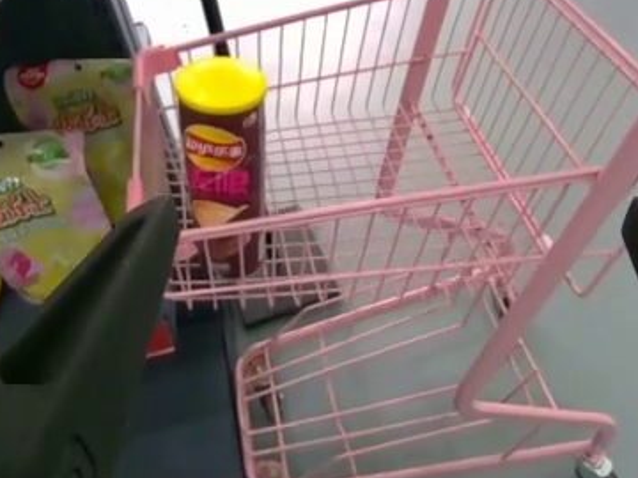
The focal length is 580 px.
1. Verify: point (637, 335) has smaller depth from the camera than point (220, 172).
No.
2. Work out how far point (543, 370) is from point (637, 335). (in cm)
23.3 centimetres.
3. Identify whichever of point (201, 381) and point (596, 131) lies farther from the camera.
Point (596, 131).
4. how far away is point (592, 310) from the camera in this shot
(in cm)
124.5 centimetres.
